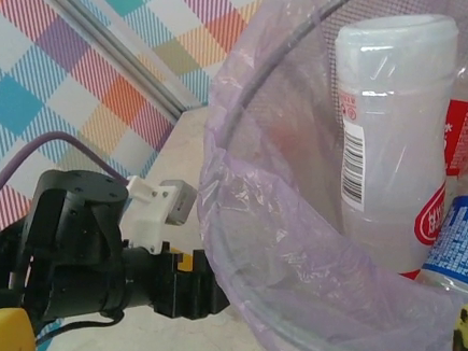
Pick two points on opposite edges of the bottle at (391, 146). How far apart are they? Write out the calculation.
Physical size ≈ 4.7 cm
Edges: (344, 146), (442, 146)
Size in pixels = 442 - 344 = 98 px
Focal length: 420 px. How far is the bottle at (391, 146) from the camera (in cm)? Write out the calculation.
Depth = focal length * physical size / size in pixels = 420 * 4.7 / 98 = 20.1 cm
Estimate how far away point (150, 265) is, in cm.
38.6
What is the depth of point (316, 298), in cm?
16.6
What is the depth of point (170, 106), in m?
1.043
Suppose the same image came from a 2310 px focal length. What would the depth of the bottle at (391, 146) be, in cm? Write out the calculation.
Depth = focal length * physical size / size in pixels = 2310 * 4.7 / 98 = 110.8 cm
